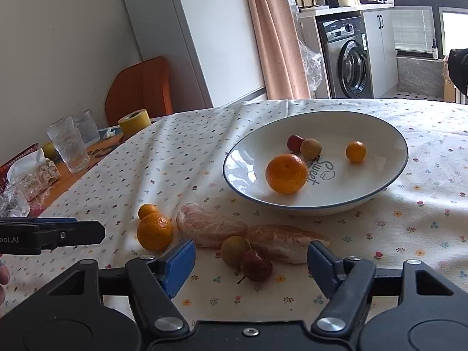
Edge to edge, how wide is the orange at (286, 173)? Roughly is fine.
Around 0.04 m
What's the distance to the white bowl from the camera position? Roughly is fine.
Around 0.29 m
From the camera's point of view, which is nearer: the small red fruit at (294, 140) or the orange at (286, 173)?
The orange
